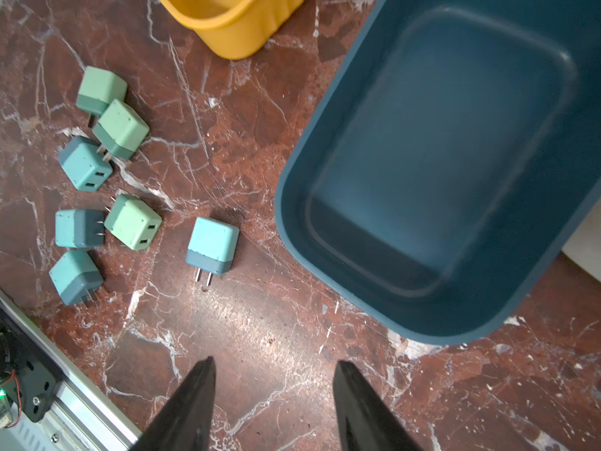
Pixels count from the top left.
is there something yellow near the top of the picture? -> yes, there's a yellow container at the top edge.
From the camera's point of view, is the marble tabletop near (251,327) or the blue box near (439,331) farther away? -> The marble tabletop is more distant.
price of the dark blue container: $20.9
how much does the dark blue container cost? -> $20.9
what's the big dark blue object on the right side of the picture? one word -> bin
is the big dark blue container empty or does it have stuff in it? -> it's empty.
How far is the surface at (390,35) from me, looking through this camera? -> I'd estimate 22.1 centimeters.
